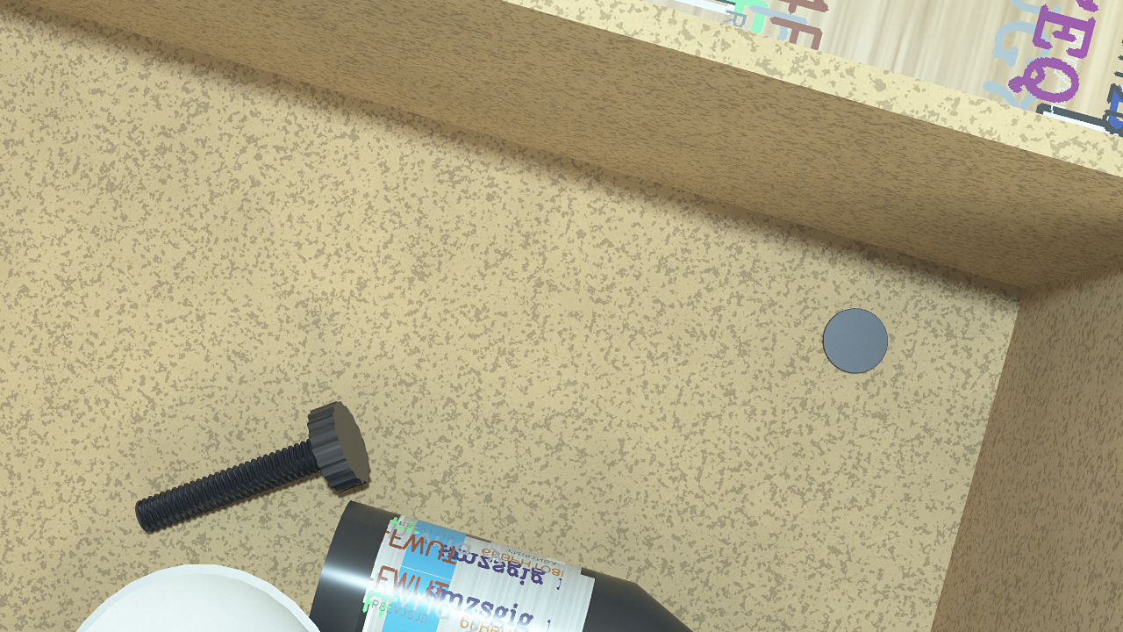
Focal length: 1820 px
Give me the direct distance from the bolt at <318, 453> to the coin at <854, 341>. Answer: Somewhere around 185 mm.
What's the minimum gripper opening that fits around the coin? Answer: The coin: about 22 mm.
